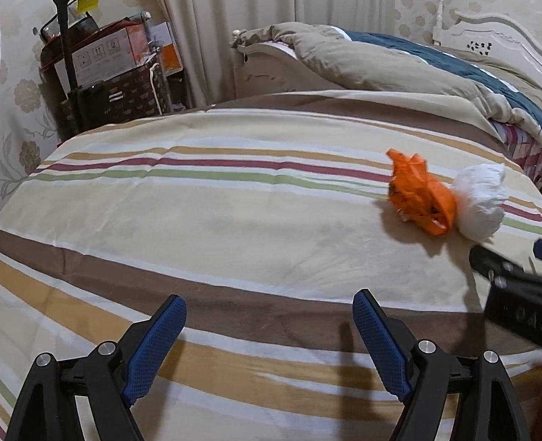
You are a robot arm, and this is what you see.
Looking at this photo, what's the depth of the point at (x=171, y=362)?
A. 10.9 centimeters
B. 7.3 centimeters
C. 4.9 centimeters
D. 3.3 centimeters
A
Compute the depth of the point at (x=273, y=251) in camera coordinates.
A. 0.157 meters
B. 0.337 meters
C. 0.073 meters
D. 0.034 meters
A
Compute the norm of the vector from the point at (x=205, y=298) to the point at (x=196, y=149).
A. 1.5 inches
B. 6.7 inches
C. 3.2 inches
B
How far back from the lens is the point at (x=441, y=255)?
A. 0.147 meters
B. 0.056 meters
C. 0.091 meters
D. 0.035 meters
A
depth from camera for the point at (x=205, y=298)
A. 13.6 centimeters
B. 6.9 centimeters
A
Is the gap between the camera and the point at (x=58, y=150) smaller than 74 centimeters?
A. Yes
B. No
A
